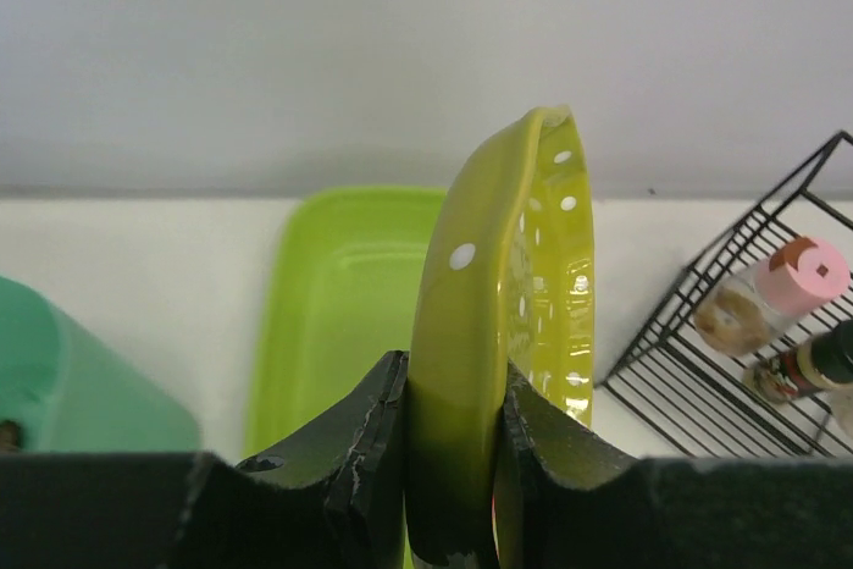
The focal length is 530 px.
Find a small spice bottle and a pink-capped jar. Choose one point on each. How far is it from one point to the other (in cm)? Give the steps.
Small spice bottle: pixel (843, 357), depth ~ 33.2 cm
Pink-capped jar: pixel (764, 298), depth ~ 37.4 cm
Gap across the image ~ 4.6 cm
Depth gap = 37.4 - 33.2 = 4.2 cm
Straight-line distance = sqrt(gap across the image**2 + depth gap**2) = sqrt(4.6**2 + 4.2**2) = 6.2 cm
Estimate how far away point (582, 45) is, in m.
0.47
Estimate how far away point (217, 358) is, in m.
0.54
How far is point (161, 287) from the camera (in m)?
0.56
